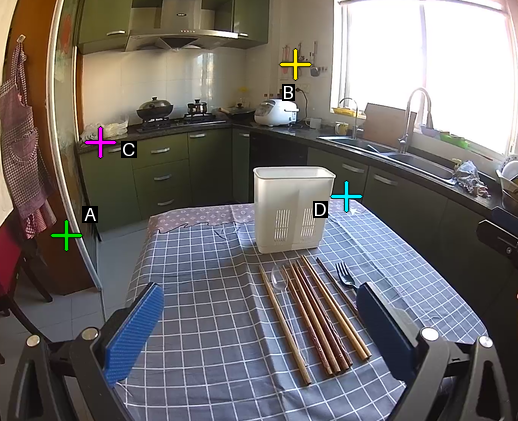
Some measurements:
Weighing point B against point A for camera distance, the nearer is point A.
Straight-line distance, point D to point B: 144 centimeters.
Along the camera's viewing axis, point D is 114 centimeters out.
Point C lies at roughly 135 centimeters from the camera.
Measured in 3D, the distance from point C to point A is 74 centimeters.
